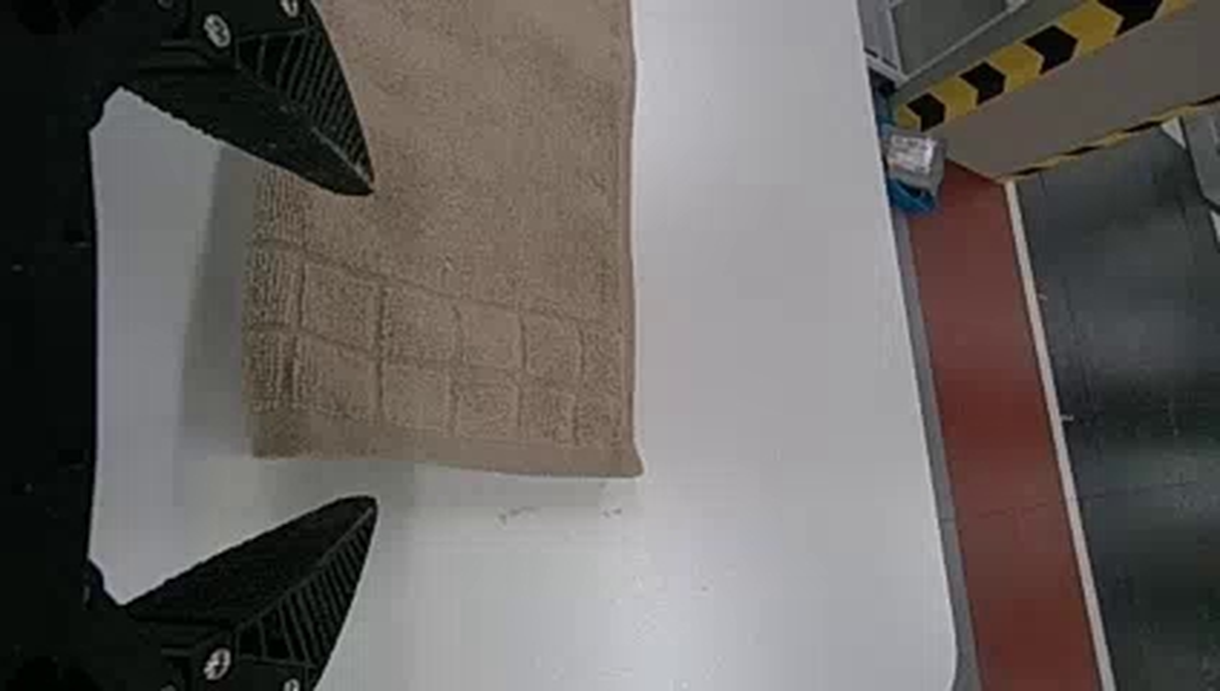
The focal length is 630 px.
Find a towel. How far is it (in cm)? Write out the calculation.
Location: (438, 318)
Opposite edges: (254, 238), (628, 238)
Apparent span = 628 - 254 = 374 px
Real span ~ 16.9 cm
Distance from the camera = focal length * real span / apparent span = 630 * 16.9 / 374 = 28.5 cm
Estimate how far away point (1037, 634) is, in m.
2.077
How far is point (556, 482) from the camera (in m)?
0.276
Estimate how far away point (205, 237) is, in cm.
21.7
